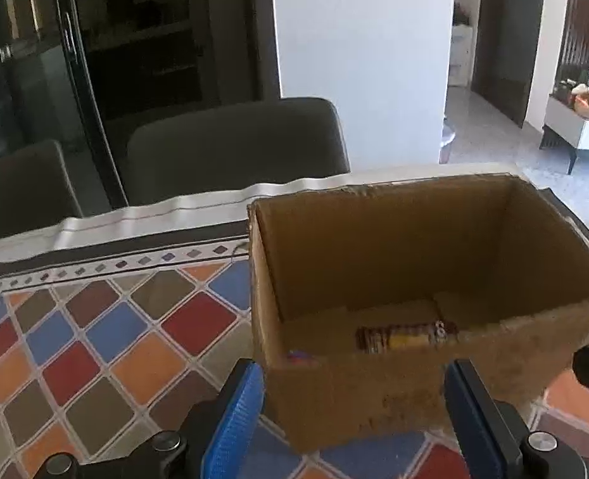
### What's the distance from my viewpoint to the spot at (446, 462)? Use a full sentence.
The spot at (446, 462) is at a depth of 10.1 inches.

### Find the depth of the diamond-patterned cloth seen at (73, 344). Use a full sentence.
From where the picture was taken, the diamond-patterned cloth seen at (73, 344) is about 15.8 inches away.

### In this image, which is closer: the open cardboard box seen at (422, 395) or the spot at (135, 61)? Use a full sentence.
Out of the open cardboard box seen at (422, 395) and the spot at (135, 61), closest to the camera is the open cardboard box seen at (422, 395).

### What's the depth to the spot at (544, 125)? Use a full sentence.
From where the picture was taken, the spot at (544, 125) is about 82.1 inches away.

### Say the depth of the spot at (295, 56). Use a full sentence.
The distance between the lens and the spot at (295, 56) is 46.5 inches.

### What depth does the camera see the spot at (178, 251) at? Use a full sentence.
The distance from the camera to the spot at (178, 251) comes out to 20.1 inches.

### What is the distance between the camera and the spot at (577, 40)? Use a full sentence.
The estimated depth of the spot at (577, 40) from the camera is 67.3 inches.

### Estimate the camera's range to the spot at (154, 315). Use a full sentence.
The estimated depth of the spot at (154, 315) from the camera is 16.7 inches.

